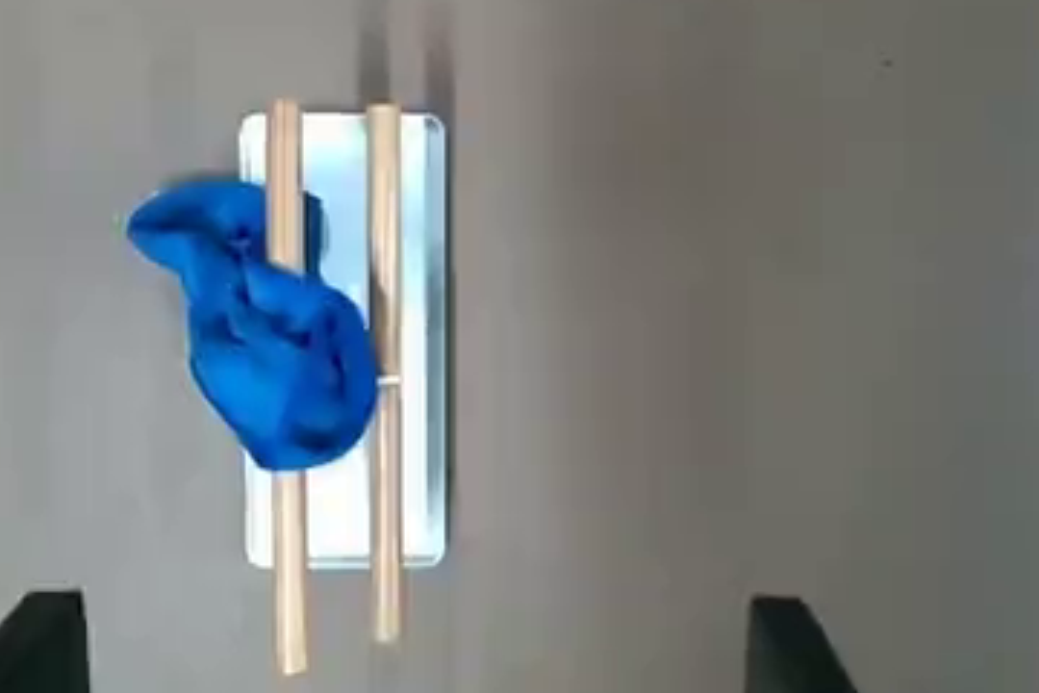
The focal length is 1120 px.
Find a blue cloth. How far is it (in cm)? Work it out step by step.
Pixel: (284, 362)
Endpoints: (192, 351), (331, 286)
Size in pixels = √((331 - 192)² + (351 - 286)²) = 153 px
Physical size ≈ 6.6 cm
Distance = focal length · physical size / size in pixels = 1120 · 6.6 / 153 = 48.3 cm
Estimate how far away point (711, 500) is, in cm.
61.0
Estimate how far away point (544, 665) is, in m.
0.61
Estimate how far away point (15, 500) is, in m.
0.59
